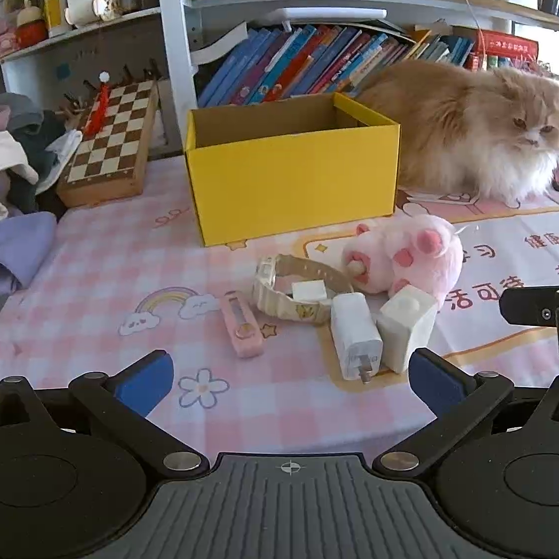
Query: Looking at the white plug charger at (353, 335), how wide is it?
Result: 3 cm
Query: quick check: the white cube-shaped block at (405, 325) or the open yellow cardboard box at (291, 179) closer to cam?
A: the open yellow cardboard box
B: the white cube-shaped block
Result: B
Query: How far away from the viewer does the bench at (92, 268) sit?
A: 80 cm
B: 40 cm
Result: B
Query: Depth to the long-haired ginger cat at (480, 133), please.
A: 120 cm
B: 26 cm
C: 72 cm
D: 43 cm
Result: D
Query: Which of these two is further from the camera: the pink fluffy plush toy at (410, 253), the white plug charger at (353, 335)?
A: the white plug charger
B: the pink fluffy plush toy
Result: B
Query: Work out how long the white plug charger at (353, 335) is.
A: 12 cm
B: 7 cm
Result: B
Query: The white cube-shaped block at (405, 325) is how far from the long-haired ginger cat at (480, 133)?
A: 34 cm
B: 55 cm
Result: A
